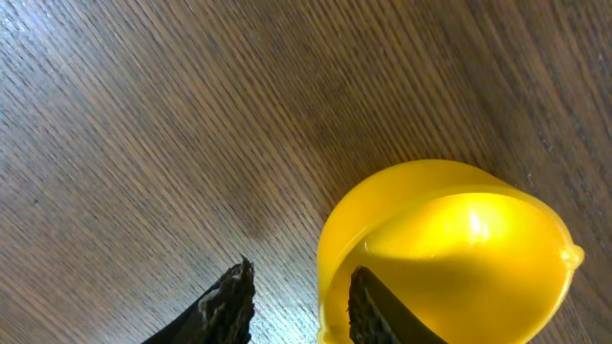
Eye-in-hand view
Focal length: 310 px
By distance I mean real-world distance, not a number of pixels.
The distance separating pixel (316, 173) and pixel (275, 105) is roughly 2.5 cm.
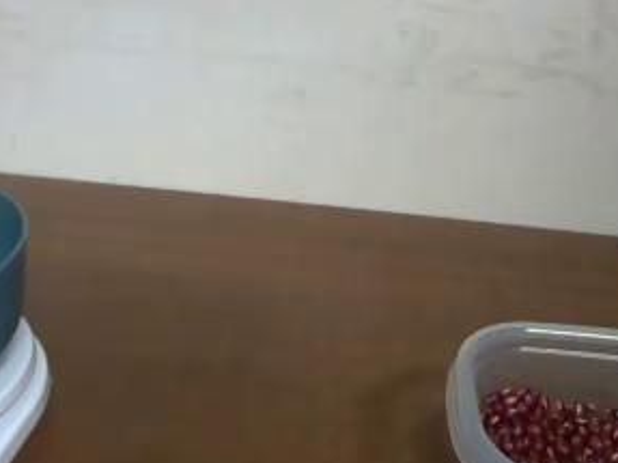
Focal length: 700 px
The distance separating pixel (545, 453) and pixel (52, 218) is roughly 43.5 cm.
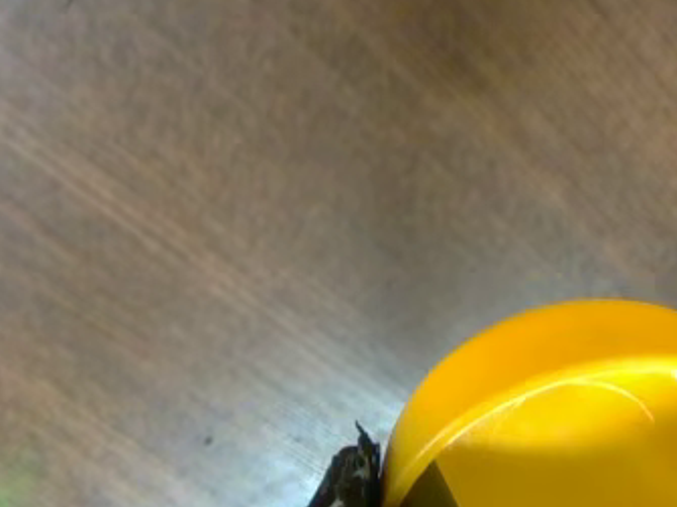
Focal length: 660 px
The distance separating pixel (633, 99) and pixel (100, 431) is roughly 16.1 cm.
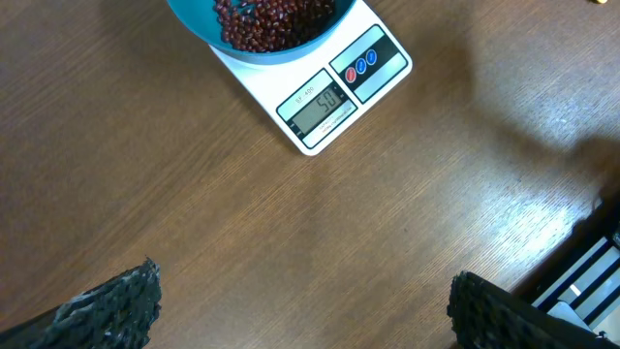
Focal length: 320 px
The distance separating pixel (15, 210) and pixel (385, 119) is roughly 40.9 cm.
